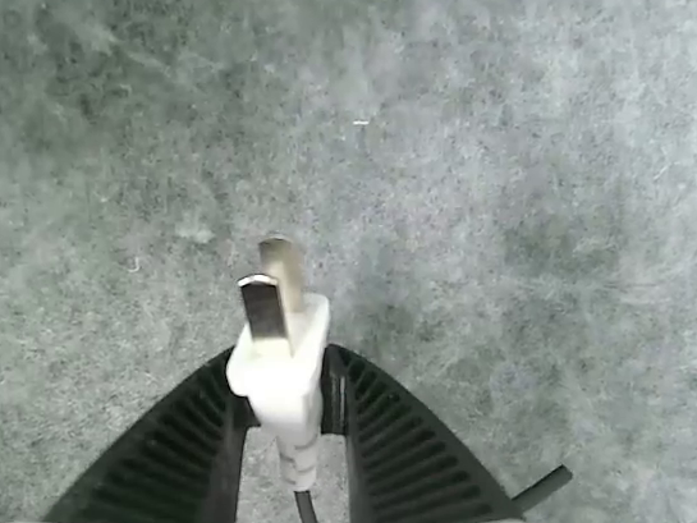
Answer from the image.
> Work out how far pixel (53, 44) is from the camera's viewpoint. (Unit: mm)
146 mm
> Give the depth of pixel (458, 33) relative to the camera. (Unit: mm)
163 mm
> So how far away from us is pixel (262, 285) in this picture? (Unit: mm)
98 mm
